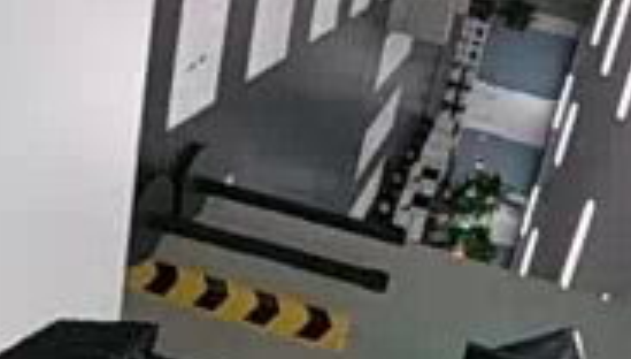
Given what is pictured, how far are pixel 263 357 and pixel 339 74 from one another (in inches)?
116.18

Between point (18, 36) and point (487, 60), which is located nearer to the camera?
point (18, 36)

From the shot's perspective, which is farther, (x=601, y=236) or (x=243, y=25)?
(x=601, y=236)

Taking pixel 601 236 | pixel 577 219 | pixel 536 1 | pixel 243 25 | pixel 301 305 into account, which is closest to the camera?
pixel 301 305

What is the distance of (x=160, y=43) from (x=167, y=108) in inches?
11.30

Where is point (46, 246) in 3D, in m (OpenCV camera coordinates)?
(-0.211, 0.052, 0.642)

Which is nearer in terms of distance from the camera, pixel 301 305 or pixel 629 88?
pixel 301 305

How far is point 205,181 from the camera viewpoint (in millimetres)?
3076

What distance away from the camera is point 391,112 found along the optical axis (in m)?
8.835

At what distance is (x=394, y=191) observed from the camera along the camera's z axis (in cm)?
1015.1

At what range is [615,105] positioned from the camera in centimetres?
885.3

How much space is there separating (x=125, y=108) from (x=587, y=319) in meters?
2.703

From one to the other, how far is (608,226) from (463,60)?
8.097m

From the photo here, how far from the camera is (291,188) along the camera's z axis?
16.191ft

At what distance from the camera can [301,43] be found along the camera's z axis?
162.90 inches

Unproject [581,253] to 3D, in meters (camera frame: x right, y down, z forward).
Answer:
(3.113, 0.876, 8.505)

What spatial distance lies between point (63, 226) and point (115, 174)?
7.8 cm

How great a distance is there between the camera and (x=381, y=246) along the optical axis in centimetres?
331.7

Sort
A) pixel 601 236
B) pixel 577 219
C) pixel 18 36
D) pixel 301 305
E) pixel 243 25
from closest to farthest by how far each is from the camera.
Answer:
pixel 18 36 < pixel 301 305 < pixel 243 25 < pixel 601 236 < pixel 577 219

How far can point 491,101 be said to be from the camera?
15504 millimetres

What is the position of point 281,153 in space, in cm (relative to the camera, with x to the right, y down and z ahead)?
(-18.3, -15.6, 441.2)

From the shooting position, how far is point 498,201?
438.41 inches

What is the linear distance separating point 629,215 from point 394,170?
4.169m
